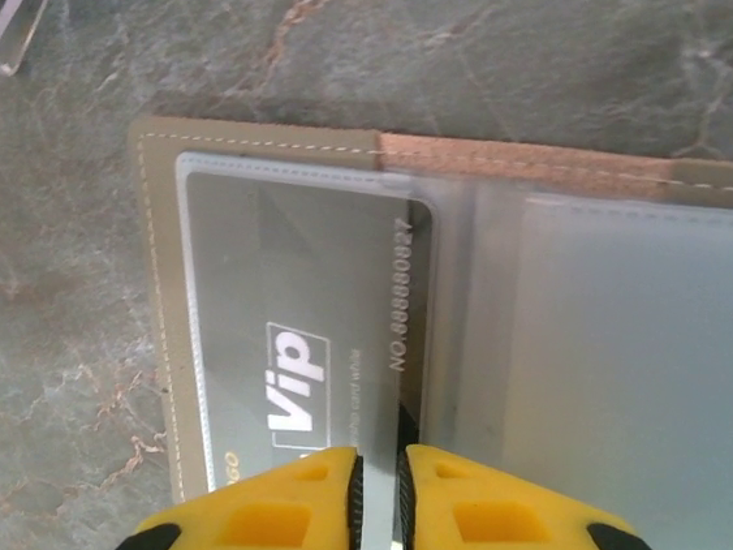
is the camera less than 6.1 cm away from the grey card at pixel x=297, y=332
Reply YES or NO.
NO

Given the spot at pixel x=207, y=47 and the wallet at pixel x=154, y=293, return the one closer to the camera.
the spot at pixel x=207, y=47

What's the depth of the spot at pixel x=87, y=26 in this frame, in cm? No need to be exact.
around 12 cm

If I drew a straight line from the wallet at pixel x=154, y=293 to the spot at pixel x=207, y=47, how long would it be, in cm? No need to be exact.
around 6 cm

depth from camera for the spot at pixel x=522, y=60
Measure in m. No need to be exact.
around 0.07 m

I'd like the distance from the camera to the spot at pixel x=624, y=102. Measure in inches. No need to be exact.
around 3 in

